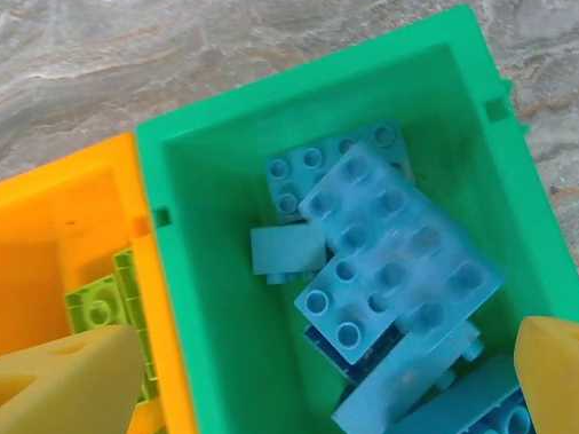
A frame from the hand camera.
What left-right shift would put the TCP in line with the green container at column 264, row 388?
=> 0.9 inches to the left or so.
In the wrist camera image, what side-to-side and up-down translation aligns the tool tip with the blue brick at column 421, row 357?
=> Correction is 1.4 inches to the right and 2.4 inches down.
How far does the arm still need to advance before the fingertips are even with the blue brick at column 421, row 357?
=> Approx. 2.0 inches.
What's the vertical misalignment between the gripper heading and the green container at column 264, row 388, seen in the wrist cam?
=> Should be 2.9 inches down.
